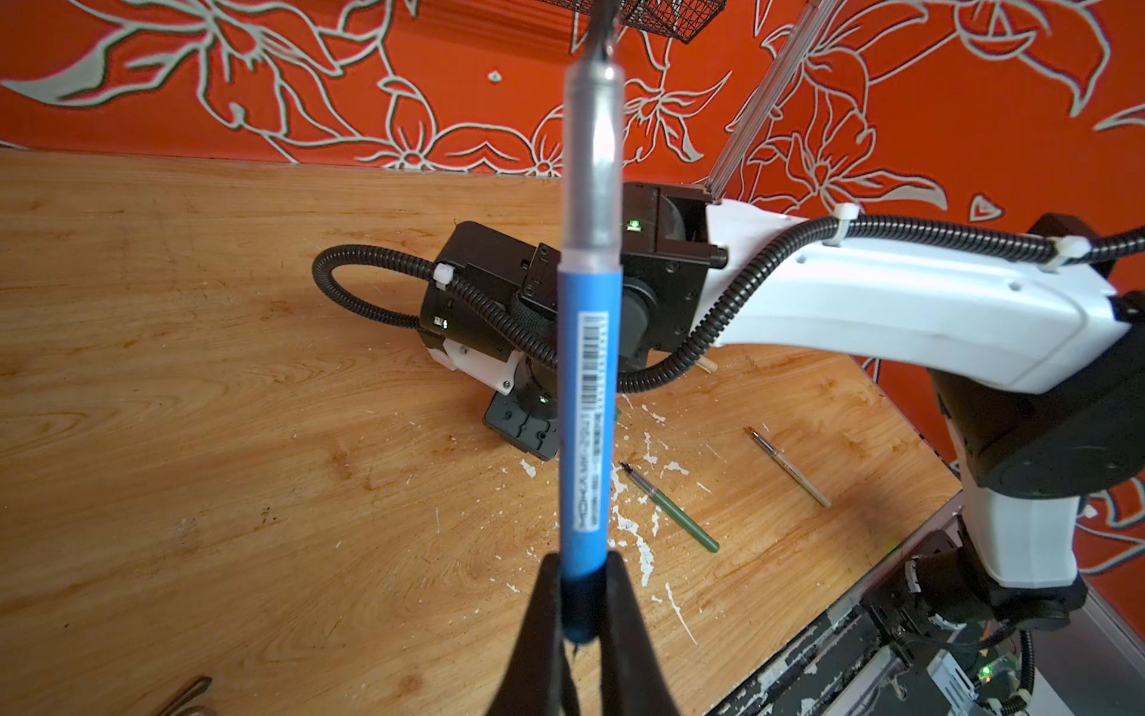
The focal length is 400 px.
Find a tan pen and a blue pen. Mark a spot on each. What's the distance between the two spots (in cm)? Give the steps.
Tan pen: at (761, 441), depth ≈ 52.3 cm
Blue pen: at (590, 277), depth ≈ 7.0 cm
Offset across the image ≈ 26.5 cm
Depth offset = 52.3 - 7.0 = 45.3 cm
Total distance = √(offset across the image² + depth offset²) = √(26.5² + 45.3²) = 52.5 cm
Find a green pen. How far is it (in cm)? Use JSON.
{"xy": [658, 496], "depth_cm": 42.6}
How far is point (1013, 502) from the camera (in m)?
0.29
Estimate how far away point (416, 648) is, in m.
0.30
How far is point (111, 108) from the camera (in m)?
0.46
